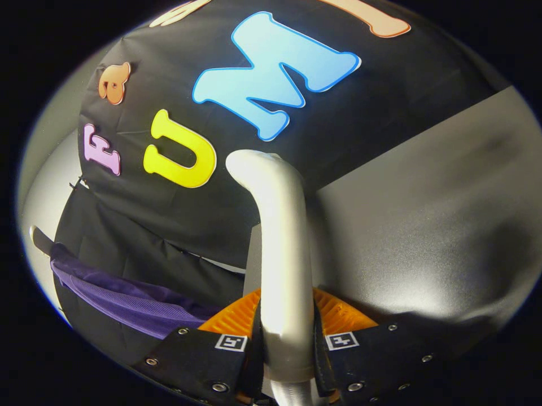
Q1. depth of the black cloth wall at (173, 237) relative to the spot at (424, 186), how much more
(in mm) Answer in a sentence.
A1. The distance from the camera to the black cloth wall at (173, 237) exceeds that to the spot at (424, 186) by 743 mm.

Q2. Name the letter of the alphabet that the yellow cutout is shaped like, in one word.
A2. U

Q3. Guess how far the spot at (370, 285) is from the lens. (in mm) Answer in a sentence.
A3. In camera coordinates, the spot at (370, 285) has a depth of 116 mm.

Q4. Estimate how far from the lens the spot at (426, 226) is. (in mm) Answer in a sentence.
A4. The camera's distance to the spot at (426, 226) comes out to 101 mm.

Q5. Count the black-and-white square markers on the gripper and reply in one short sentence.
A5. There are two black-and-white square markers on the gripper.

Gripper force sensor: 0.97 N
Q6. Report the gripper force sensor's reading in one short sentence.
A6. The gripper force sensor reads 0.97 N.

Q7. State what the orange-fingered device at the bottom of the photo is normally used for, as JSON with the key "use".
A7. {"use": "gripping and holding objects"}

